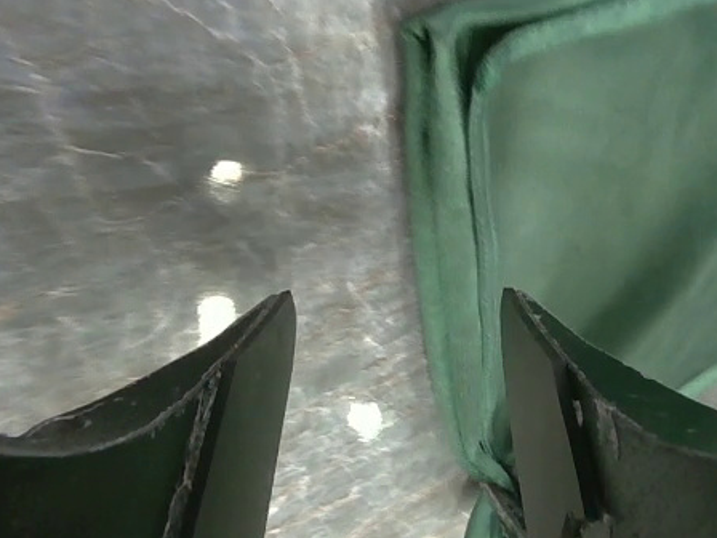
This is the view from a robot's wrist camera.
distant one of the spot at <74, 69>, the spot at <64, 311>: the spot at <64, 311>
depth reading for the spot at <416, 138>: 14.8 cm
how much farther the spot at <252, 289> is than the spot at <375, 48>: 2.5 cm
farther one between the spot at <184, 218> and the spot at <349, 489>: the spot at <349, 489>
